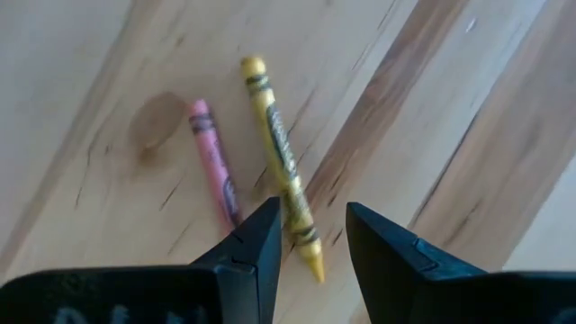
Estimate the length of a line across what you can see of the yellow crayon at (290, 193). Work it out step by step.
Real span ≈ 9.6 cm
Endpoints: (248, 58), (318, 281)
Apparent span = √((318 - 248)² + (281 - 58)²) = 234 px
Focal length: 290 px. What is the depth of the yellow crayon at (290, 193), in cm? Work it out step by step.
Depth = focal length · real span / apparent span = 290 · 9.6 / 234 = 11.9 cm
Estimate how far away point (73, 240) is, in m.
0.120
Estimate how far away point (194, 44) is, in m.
0.118
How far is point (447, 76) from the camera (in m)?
0.120
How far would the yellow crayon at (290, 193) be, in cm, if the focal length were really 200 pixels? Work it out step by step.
Depth = focal length · real span / apparent span = 200 · 9.6 / 234 = 8.2 cm
